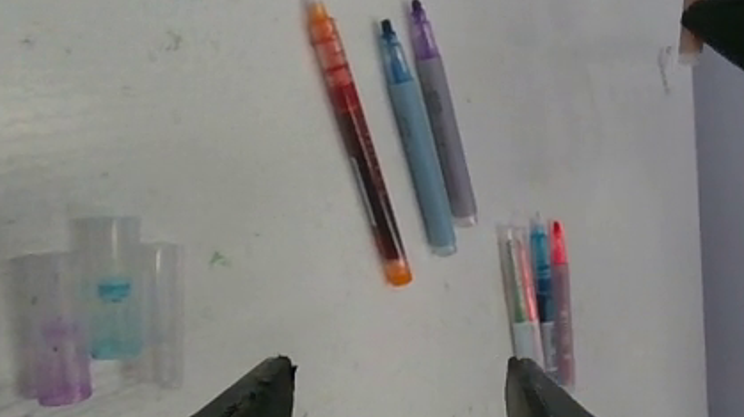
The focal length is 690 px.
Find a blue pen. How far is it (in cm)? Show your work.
Pixel: (407, 103)
Endpoints: (386, 19), (448, 254)
Apparent size = √((448 - 386)² + (254 - 19)²) = 243 px
True size ≈ 10.5 cm
Distance = focal length × true size / apparent size = 690 × 10.5 / 243 = 29.8 cm
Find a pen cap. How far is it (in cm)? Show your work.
Pixel: (52, 352)
Endpoints: (44, 255), (57, 405)
Apparent size = √((57 - 44)² + (405 - 255)²) = 151 px
True size ≈ 3.9 cm
Distance = focal length × true size / apparent size = 690 × 3.9 / 151 = 17.8 cm
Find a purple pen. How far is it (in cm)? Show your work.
Pixel: (432, 71)
Endpoints: (414, 1), (467, 224)
Apparent size = √((467 - 414)² + (224 - 1)²) = 229 px
True size ≈ 10.2 cm
Distance = focal length × true size / apparent size = 690 × 10.2 / 229 = 30.7 cm
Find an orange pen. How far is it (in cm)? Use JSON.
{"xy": [320, 23], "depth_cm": 25.0}
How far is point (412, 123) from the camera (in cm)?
29.3
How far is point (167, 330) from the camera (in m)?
0.205
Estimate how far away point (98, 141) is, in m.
0.188
